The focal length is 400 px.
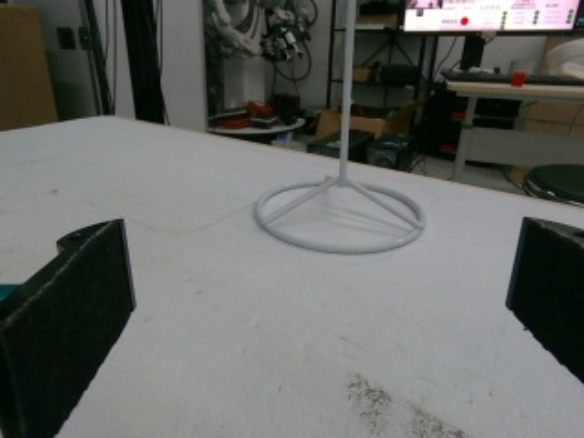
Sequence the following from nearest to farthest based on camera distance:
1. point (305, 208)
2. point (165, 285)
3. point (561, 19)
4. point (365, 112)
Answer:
1. point (165, 285)
2. point (305, 208)
3. point (561, 19)
4. point (365, 112)

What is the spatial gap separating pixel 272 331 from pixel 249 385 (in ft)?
0.116

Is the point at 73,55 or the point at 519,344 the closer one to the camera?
the point at 519,344

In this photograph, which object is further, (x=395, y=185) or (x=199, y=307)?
(x=395, y=185)

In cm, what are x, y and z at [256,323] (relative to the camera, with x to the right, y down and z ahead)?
(-1.8, 5.3, 20.1)

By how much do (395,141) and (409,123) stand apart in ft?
3.510

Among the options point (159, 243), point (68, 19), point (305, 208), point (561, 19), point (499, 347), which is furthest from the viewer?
point (68, 19)

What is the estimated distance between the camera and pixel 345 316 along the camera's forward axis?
0.210 metres

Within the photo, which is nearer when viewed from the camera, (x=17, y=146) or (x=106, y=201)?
(x=106, y=201)

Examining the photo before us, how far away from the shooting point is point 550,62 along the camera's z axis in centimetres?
148.2

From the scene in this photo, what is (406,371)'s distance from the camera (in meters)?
0.177

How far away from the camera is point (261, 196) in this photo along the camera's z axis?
1.133ft

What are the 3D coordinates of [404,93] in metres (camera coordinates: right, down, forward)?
(0.839, -0.938, 2.999)

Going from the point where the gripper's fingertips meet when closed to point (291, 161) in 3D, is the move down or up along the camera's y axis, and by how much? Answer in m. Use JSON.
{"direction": "up", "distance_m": 0.073}

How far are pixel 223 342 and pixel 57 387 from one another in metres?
0.132

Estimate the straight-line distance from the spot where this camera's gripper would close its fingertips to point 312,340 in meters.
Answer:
0.095

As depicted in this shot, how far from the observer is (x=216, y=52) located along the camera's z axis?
117.50 inches

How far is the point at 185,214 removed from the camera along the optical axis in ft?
1.045

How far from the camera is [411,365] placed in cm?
18.0

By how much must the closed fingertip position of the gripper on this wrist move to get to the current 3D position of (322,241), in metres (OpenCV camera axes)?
(0.017, 0.010, 0.173)

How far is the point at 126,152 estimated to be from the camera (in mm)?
479

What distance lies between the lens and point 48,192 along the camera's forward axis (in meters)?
0.353

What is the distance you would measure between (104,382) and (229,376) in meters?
0.052

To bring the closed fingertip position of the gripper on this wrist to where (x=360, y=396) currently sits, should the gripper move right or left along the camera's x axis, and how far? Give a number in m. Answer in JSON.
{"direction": "right", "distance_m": 0.023}

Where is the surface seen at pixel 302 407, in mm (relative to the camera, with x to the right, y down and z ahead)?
(4, 75, 157)

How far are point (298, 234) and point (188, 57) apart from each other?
8.288ft

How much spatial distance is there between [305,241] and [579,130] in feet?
7.312
